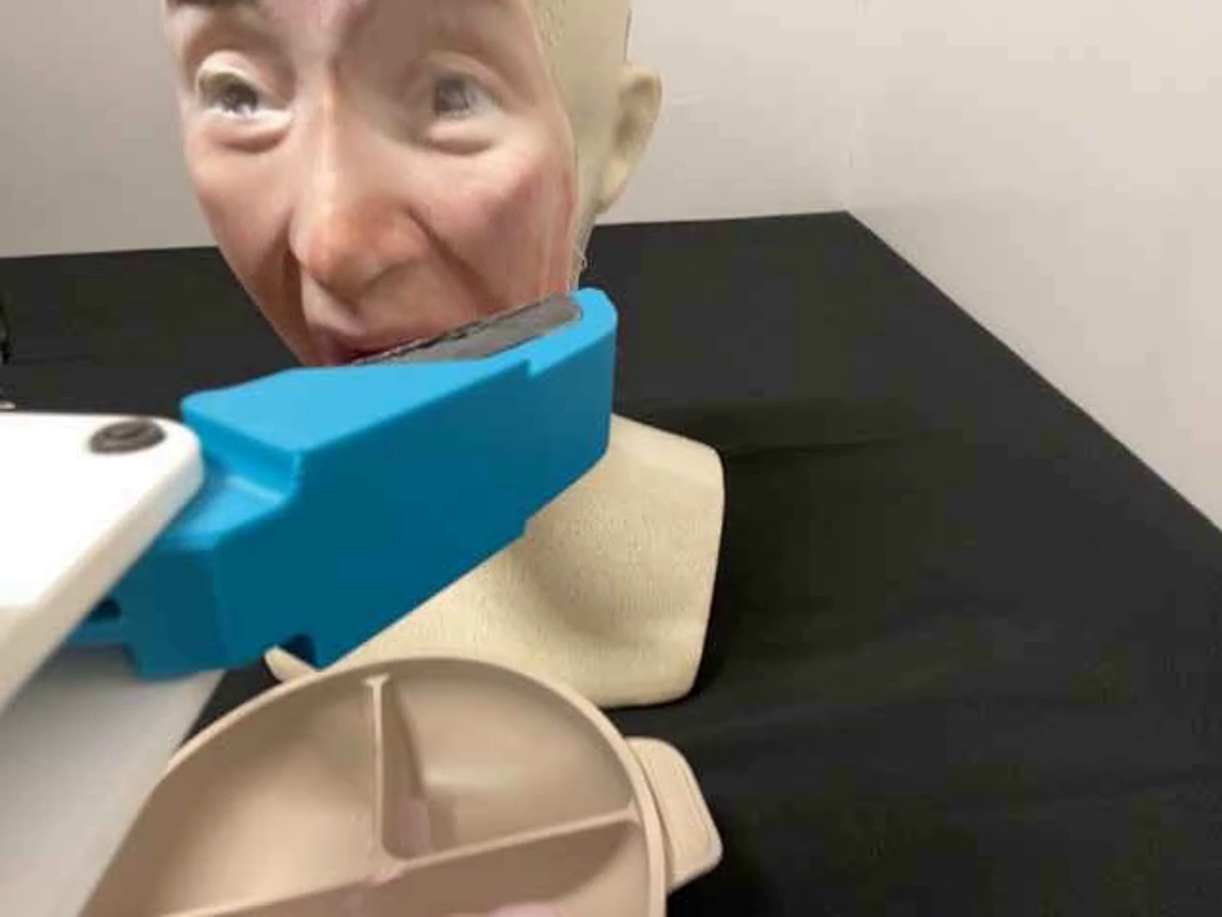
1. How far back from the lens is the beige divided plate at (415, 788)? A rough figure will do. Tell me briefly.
The beige divided plate at (415, 788) lies at roughly 12 inches from the camera.
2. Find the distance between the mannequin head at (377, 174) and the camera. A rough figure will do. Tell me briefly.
The mannequin head at (377, 174) appears at a camera distance of 8 inches.
